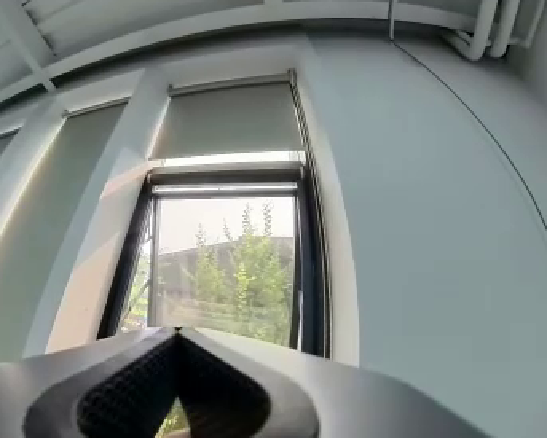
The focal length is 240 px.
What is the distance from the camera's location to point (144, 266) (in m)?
1.017

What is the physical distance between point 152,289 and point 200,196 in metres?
0.514

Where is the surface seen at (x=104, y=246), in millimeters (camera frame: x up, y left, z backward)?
(-105, 580, -702)

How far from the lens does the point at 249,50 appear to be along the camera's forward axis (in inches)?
46.88

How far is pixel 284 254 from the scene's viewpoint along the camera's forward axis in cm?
112.0

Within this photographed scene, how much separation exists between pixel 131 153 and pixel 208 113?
0.516 meters

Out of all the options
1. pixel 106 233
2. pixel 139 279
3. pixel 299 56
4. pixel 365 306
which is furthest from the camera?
pixel 299 56

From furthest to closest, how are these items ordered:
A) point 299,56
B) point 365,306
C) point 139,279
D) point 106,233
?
point 299,56, point 139,279, point 106,233, point 365,306

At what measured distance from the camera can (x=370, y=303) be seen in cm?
55.7

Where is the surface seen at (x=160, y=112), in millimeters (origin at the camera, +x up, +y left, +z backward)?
(610, 596, -1172)

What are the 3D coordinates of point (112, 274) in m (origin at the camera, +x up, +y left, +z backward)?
(-0.224, 0.585, -0.756)

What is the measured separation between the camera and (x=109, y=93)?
1.233 m

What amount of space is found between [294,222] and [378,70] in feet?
2.670

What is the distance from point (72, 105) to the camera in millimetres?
1239

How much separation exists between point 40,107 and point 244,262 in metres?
1.845

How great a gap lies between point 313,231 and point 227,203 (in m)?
0.430

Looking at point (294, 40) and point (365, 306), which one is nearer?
point (365, 306)

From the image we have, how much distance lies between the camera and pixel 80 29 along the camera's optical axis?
1024mm

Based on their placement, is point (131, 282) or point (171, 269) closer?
point (131, 282)

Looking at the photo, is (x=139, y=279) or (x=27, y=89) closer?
(x=139, y=279)

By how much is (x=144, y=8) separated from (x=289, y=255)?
1.676m

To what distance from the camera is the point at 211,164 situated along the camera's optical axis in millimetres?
1065

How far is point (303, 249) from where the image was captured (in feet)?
2.952
